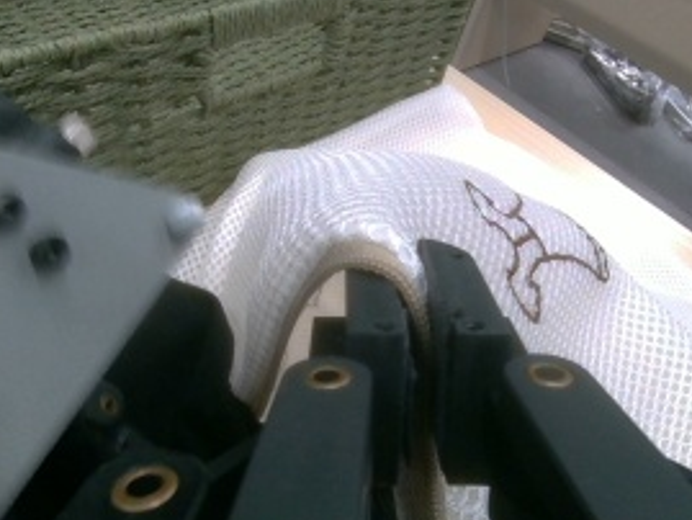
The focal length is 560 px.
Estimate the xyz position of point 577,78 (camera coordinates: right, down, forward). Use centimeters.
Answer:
(69.7, -54.6, 165.7)

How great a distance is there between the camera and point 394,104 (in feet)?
1.352

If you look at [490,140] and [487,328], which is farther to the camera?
[490,140]

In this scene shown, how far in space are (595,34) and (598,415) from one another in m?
1.414

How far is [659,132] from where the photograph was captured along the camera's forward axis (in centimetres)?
155.4

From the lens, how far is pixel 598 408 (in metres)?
0.064

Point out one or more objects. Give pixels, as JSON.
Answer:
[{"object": "white mesh bag", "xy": [603, 325]}]

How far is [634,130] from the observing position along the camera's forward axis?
1.534 metres

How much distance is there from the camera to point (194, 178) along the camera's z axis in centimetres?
31.3

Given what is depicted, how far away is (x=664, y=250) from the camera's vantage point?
1.267 feet

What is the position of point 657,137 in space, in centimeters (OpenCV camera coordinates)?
(86.6, -34.0, 153.1)

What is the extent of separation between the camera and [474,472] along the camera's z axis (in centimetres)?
7.8

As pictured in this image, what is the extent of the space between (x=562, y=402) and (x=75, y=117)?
234mm

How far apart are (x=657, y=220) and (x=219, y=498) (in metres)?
0.430

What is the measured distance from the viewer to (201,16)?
25.2cm

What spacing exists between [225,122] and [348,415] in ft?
0.876

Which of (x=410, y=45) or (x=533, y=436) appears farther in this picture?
(x=410, y=45)

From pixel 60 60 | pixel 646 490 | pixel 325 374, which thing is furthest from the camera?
pixel 60 60
